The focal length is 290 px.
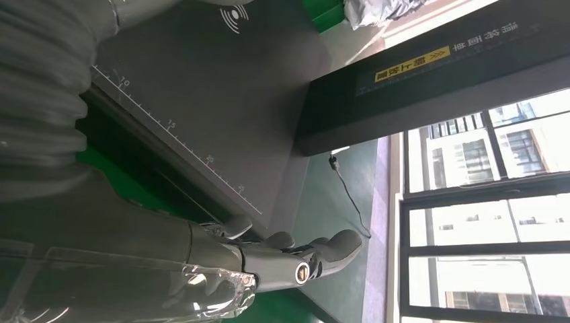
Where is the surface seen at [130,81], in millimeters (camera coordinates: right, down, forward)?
(-112, -60, 208)

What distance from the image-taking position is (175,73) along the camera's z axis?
24.0 cm

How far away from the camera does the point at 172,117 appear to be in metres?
0.231

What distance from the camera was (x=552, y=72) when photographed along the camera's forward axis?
0.771ft

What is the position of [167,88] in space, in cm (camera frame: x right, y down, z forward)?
(-9.4, -6.2, 23.2)

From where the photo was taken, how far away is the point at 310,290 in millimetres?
396

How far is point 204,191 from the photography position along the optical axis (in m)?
0.249

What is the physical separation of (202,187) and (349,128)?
17.8 cm

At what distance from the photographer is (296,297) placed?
1.289ft

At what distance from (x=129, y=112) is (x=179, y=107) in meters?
0.041

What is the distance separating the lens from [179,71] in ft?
0.800

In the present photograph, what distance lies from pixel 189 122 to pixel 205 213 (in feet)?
0.295

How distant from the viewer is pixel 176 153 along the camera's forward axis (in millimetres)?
229

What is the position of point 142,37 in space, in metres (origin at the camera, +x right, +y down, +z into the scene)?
(-0.110, -0.099, 0.221)

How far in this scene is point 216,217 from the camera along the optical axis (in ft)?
0.908
